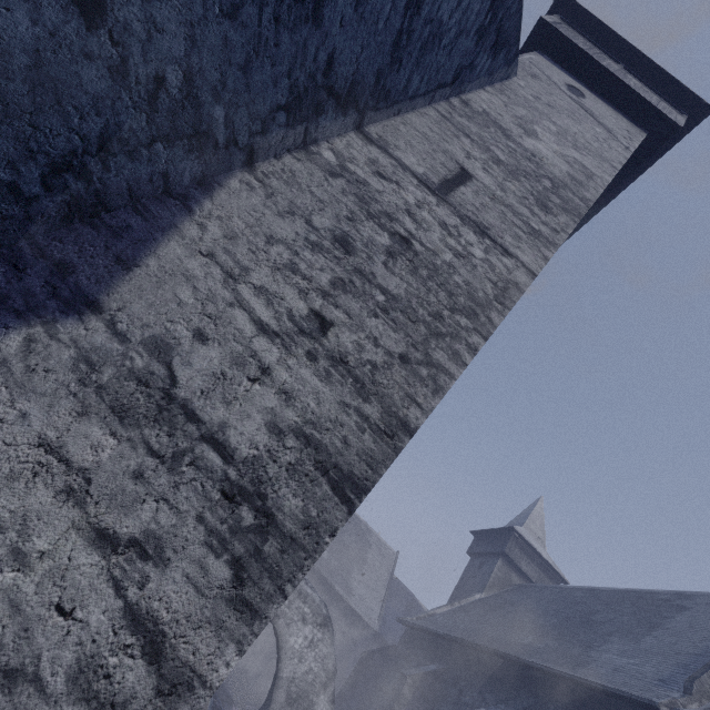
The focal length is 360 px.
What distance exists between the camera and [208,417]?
197 cm

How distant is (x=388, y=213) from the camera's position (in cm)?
338

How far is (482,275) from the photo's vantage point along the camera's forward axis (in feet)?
11.1

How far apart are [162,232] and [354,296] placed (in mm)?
1415

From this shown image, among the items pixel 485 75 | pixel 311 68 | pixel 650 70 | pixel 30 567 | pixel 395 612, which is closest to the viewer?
pixel 30 567

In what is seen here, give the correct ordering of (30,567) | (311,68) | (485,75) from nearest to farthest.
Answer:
(30,567) → (311,68) → (485,75)

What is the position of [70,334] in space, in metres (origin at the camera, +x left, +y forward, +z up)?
(1.56, 1.95, 0.11)

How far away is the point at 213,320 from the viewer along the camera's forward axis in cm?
226

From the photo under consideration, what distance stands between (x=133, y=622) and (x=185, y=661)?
27 centimetres

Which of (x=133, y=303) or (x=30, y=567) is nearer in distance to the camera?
(x=30, y=567)

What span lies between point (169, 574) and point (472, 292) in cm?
293

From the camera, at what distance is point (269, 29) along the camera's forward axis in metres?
2.36

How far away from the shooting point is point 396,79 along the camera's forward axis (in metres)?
3.84

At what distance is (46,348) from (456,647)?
18405 mm

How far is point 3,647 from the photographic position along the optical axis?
1338 millimetres

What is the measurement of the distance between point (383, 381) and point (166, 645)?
1719 mm

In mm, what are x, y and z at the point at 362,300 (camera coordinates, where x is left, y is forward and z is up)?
(-56, 2742, 424)

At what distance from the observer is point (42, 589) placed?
1.44 metres

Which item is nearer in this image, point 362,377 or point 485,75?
point 362,377

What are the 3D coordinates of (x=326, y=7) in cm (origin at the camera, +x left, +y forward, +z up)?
(20, 256, 251)

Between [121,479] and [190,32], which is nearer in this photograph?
[121,479]

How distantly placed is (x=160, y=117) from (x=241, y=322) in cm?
136

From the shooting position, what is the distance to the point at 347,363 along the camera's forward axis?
7.96 feet
